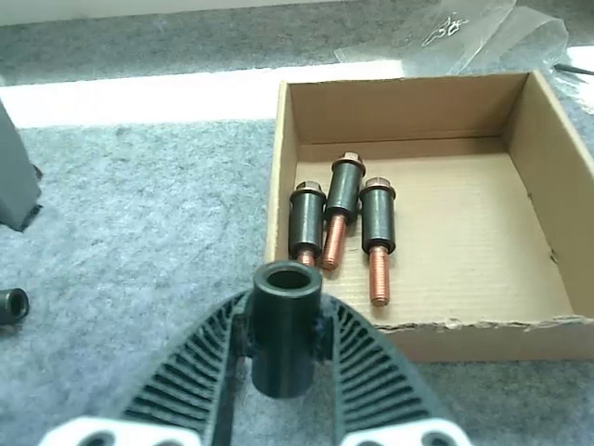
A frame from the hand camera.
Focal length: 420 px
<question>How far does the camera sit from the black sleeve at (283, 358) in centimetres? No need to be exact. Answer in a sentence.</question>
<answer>The black sleeve at (283, 358) has a depth from the camera of 11 centimeters.</answer>
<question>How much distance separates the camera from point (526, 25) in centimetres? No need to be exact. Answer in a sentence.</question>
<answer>From where the picture was taken, point (526, 25) is about 30 centimeters away.</answer>
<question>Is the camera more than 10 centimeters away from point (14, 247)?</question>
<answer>Yep.</answer>
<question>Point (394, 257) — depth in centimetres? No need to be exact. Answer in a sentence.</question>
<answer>Point (394, 257) is at a depth of 23 centimeters.</answer>
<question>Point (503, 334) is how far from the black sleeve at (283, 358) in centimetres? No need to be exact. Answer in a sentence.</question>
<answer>Going straight from the black sleeve at (283, 358) to point (503, 334) covers 10 centimeters.</answer>
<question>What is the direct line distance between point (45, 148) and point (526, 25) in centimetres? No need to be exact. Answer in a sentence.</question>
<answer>distance from point (45, 148) to point (526, 25) is roughly 36 centimeters</answer>
